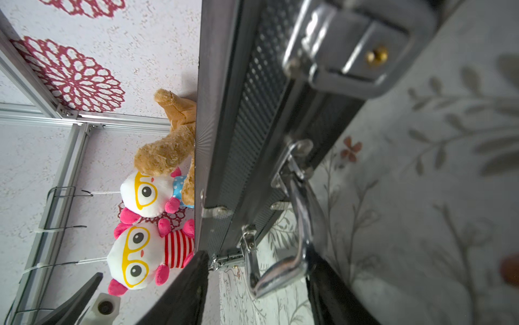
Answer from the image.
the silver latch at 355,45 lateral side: Right.
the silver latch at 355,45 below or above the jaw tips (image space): Above.
